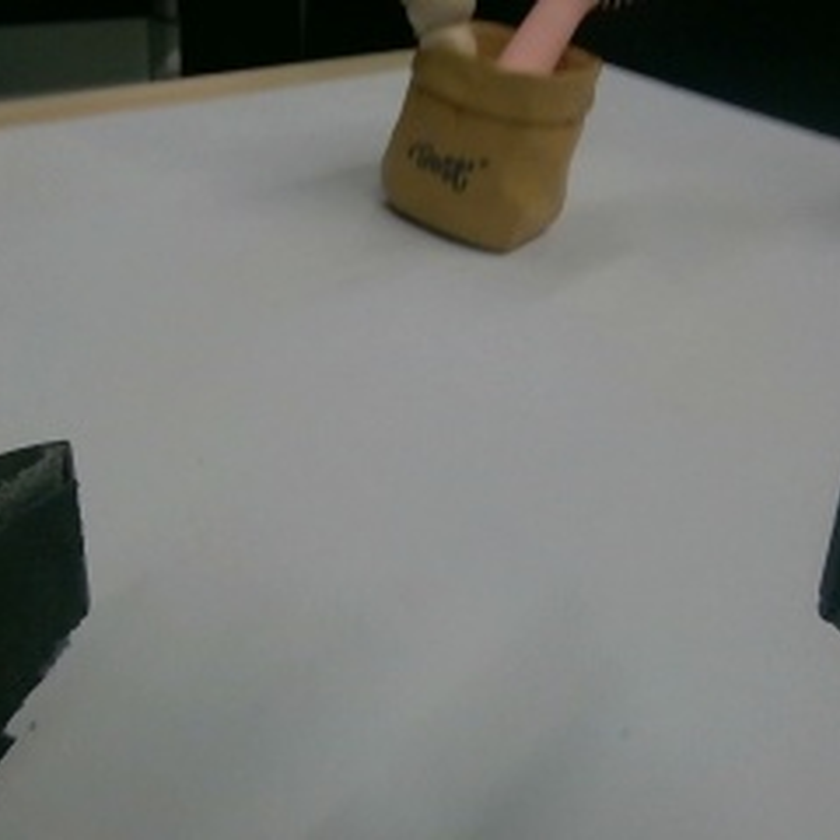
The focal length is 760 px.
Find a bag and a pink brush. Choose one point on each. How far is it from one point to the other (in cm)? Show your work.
Bag: pixel (474, 169), depth ≈ 31.6 cm
Pink brush: pixel (540, 40), depth ≈ 32.4 cm
Gap across the image ≈ 6.6 cm
Depth gap = 32.4 − 31.6 = 0.8 cm
Distance = √(gap across the image² + depth gap²) = √(6.6² + 0.8²) = 6.6 cm
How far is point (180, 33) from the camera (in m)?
1.856
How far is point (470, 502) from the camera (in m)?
0.210
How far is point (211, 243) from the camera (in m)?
0.312
